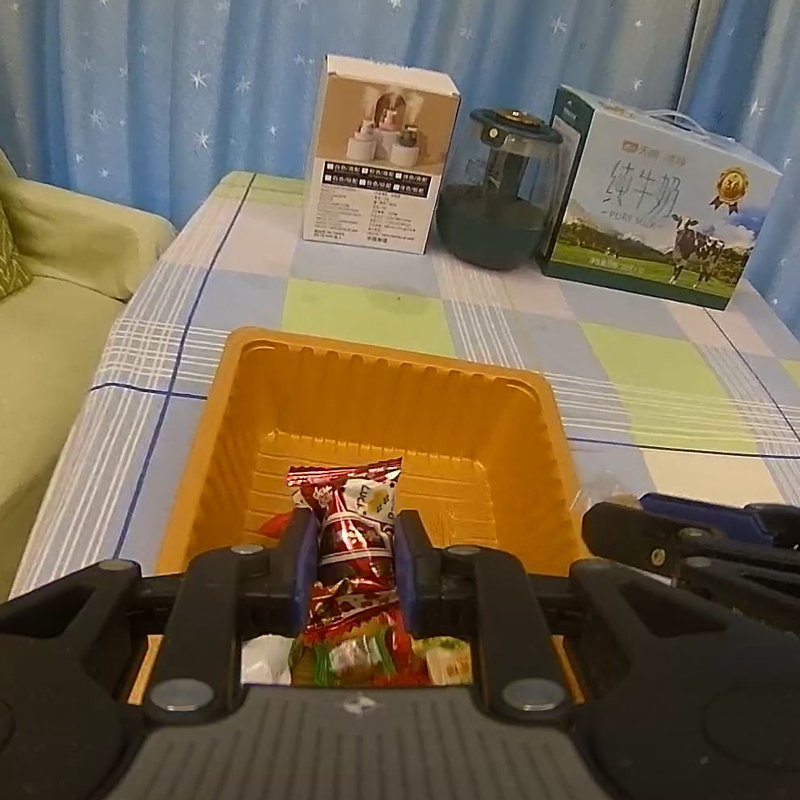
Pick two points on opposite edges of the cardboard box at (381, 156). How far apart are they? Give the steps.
Real span ≈ 13.5 cm
Opposite edges: (312, 145), (444, 167)
Span in the image = √((444 - 312)² + (167 - 145)²) = 134 px
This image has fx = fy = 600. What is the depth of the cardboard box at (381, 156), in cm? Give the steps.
Distance = focal length × real span / span in the image = 600 × 13.5 / 134 = 60.4 cm
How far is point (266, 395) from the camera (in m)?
0.389
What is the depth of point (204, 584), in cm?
8.8
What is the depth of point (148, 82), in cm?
99.1
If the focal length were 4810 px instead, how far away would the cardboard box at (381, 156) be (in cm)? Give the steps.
Distance = focal length × real span / span in the image = 4810 × 13.5 / 134 = 484.6 cm
